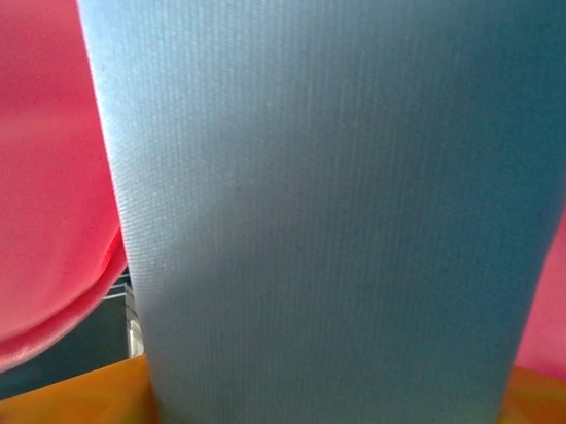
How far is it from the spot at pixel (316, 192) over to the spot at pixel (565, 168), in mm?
~31mm.

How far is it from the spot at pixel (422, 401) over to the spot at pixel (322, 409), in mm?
~15mm.

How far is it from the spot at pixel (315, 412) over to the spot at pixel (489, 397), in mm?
~29mm.

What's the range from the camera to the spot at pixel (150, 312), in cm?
~6.1cm.

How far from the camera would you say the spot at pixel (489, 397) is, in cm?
~6.4cm.

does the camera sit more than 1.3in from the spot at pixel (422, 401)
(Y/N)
Y.

